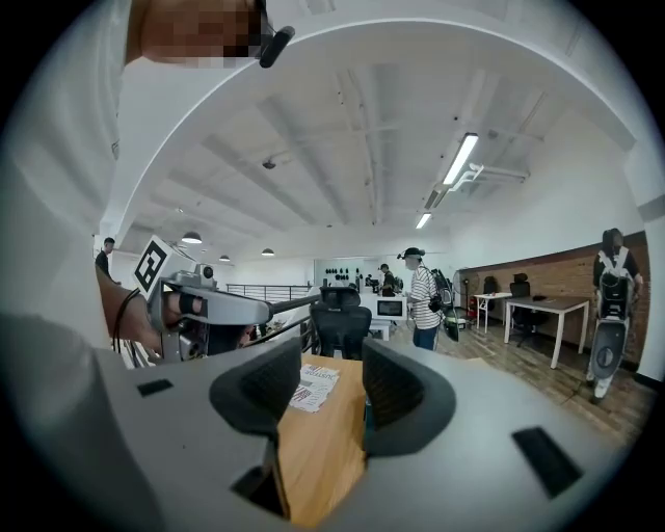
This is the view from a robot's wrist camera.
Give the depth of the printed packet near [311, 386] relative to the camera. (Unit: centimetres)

52 centimetres

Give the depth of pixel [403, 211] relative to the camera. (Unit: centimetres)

471 centimetres

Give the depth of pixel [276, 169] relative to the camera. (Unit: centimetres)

312 centimetres

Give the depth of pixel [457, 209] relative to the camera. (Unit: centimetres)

364 centimetres

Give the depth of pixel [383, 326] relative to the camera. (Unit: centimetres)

148 centimetres

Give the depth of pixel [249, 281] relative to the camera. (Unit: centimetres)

582 centimetres

